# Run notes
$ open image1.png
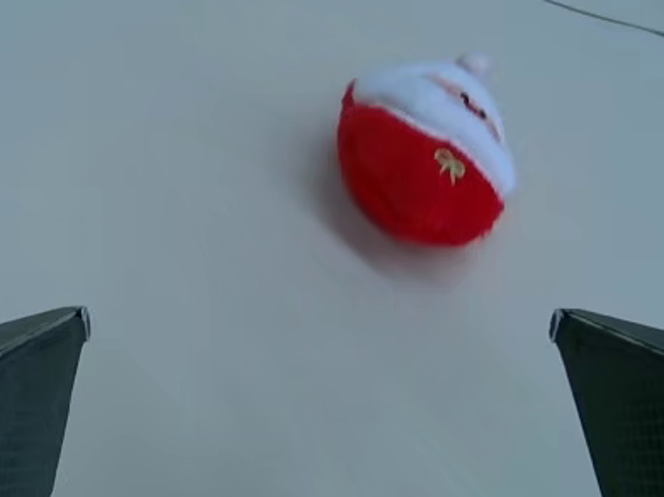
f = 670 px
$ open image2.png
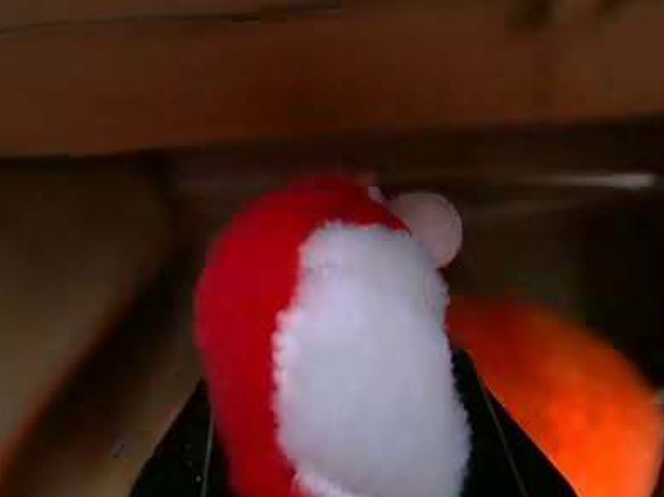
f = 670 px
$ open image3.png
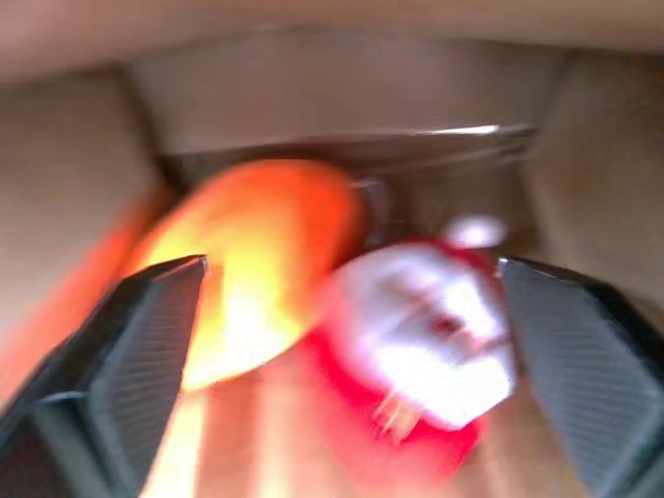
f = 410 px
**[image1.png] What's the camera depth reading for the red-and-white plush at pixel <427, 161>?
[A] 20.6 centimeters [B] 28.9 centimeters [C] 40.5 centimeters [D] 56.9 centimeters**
[A]

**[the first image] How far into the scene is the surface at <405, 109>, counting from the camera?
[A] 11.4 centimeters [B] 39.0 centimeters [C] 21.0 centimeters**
[C]

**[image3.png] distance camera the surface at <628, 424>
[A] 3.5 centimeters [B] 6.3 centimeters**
[B]

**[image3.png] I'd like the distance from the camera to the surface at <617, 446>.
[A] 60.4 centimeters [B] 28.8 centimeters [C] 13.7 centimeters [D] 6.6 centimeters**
[D]

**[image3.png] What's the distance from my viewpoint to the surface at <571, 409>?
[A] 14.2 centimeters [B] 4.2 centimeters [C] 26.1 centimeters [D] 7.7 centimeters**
[D]

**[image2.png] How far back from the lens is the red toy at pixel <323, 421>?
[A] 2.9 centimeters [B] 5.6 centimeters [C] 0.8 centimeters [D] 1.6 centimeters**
[B]

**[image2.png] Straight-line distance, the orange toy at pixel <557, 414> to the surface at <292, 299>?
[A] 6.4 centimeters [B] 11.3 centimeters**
[B]

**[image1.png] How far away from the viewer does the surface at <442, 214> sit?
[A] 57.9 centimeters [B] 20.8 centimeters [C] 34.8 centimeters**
[B]

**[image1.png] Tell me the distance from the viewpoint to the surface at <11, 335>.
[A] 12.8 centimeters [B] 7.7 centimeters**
[B]

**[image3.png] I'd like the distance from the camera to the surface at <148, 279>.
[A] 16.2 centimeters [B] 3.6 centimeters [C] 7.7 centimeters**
[C]

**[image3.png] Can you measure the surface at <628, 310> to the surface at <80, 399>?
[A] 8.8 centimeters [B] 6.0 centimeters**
[A]

